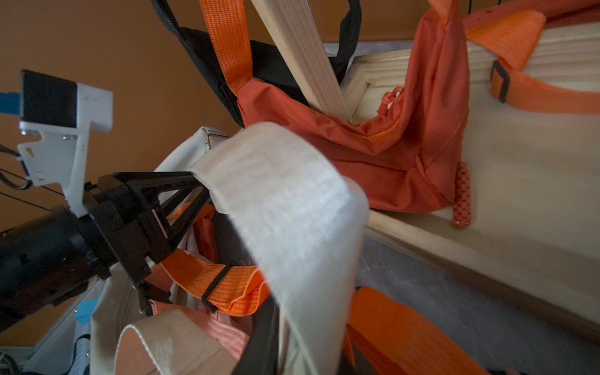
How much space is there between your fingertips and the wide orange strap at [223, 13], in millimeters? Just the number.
224

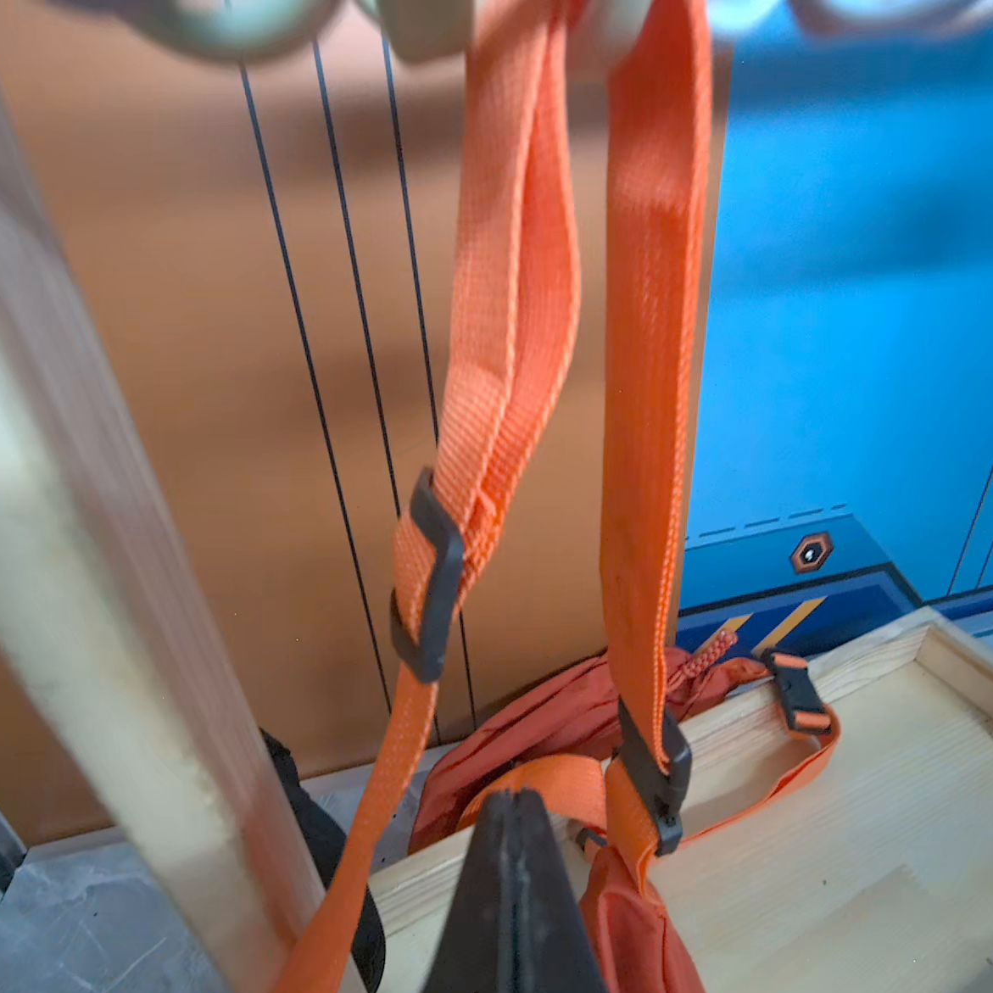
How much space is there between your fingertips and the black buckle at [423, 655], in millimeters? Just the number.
30

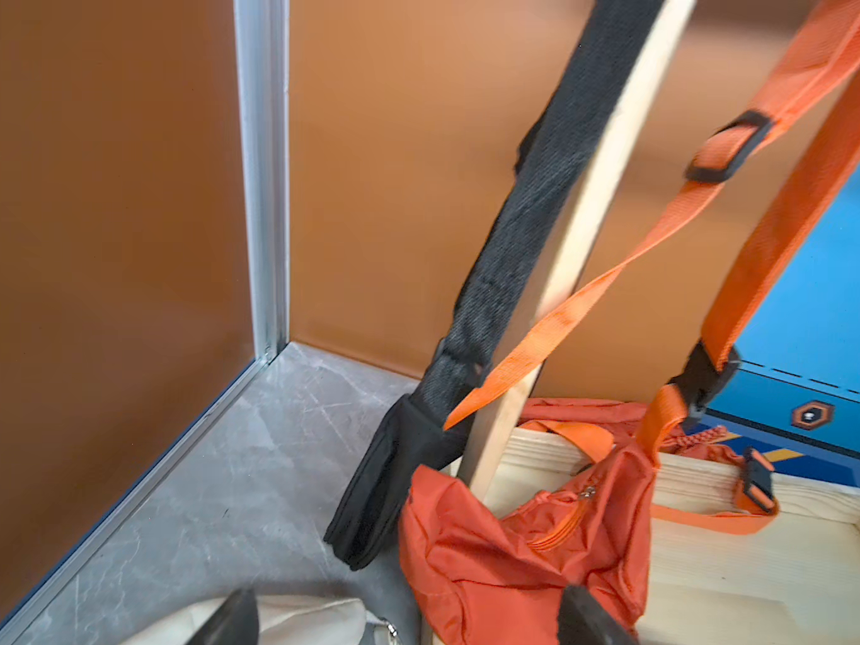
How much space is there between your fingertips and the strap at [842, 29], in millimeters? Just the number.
259

